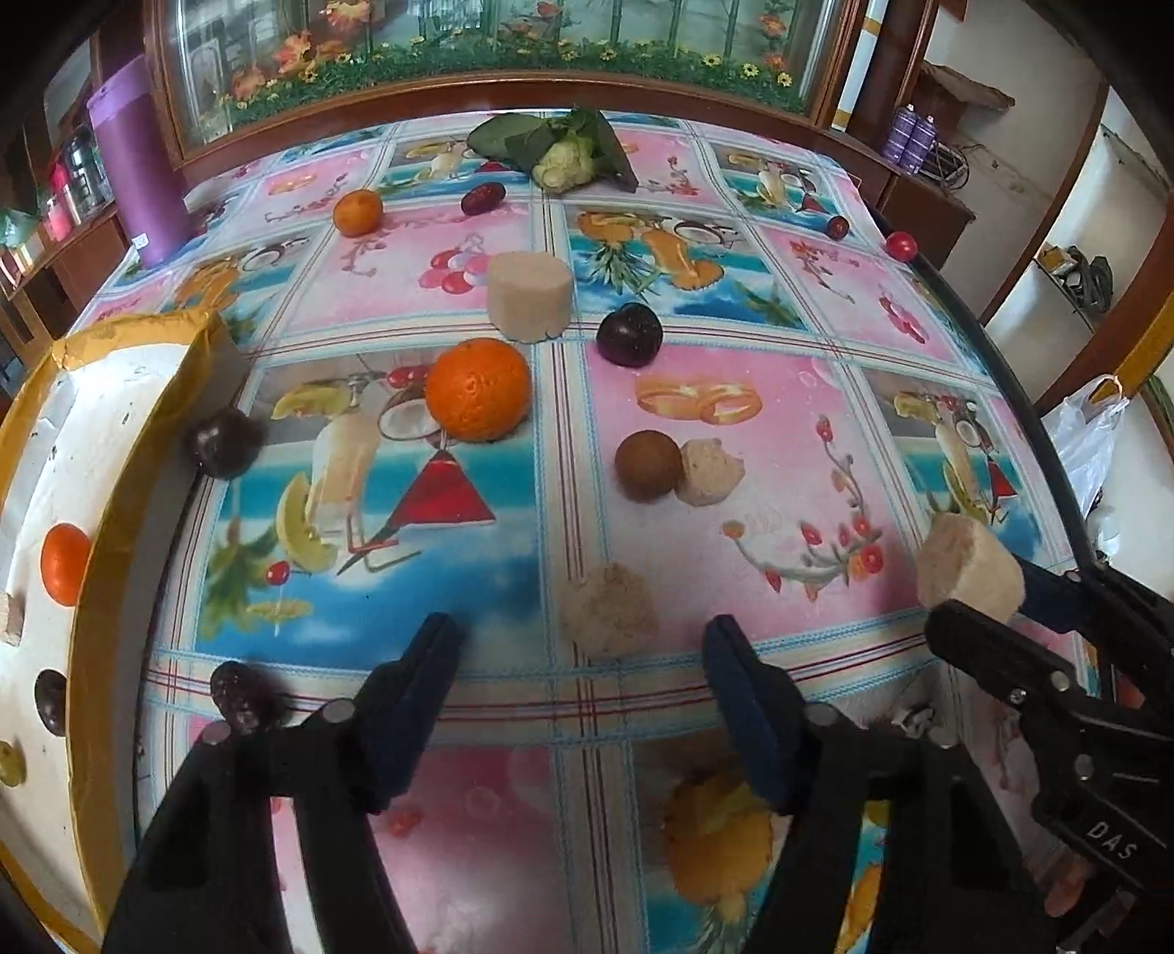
Prompt: what is distance of the dark plum near (628, 335) to the camera
A) 160 mm B) 307 mm
Response: A

Prompt: what is distance of the brown fruit near (646, 467) to the camera
A) 36 mm B) 69 mm C) 132 mm D) 253 mm
Response: C

Prompt: what is distance of the small rough beige chunk near (610, 617) to the camera
A) 55 mm B) 111 mm C) 452 mm D) 223 mm
Response: B

Prompt: what is distance of the beige cylinder near (529, 294) to the camera
A) 84 mm B) 154 mm
Response: B

Prompt: How broad is the brown fruit near (646, 467)?
A) 21 mm B) 33 mm C) 53 mm D) 84 mm
Response: A

Prompt: I'm curious how wide the small rough beige chunk near (610, 617) is.
A) 24 mm B) 13 mm C) 42 mm D) 7 mm
Response: A

